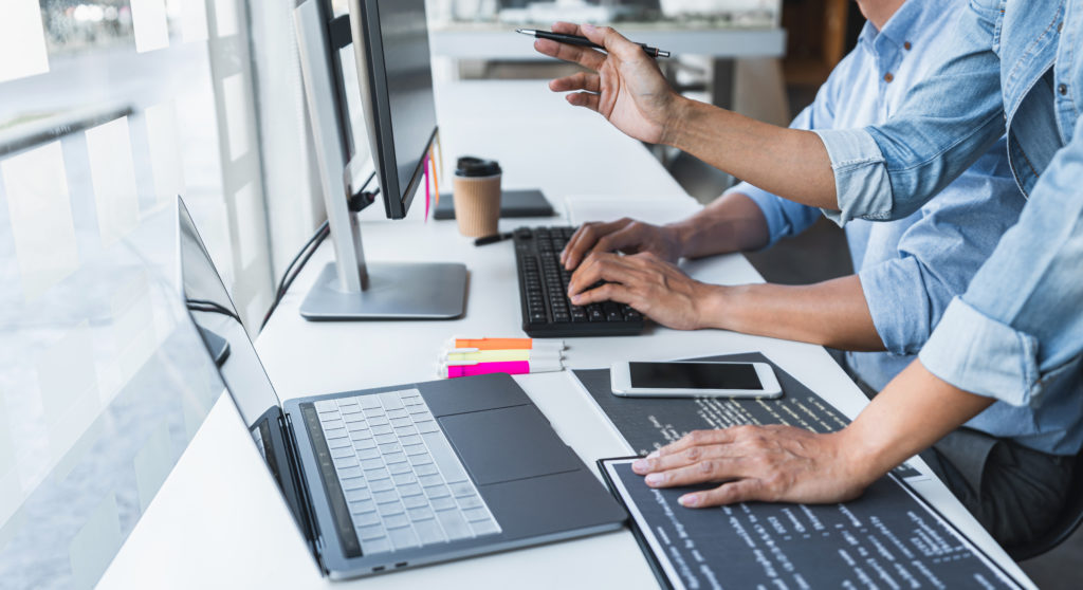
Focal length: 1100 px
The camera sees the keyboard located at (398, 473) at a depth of 80.7 centimeters.
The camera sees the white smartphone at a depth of 94.7 centimeters.
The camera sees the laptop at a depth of 82.9 centimeters.
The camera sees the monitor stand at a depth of 113.5 centimeters.
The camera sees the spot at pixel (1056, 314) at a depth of 74.1 centimeters.
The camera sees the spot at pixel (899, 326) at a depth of 104.8 centimeters.
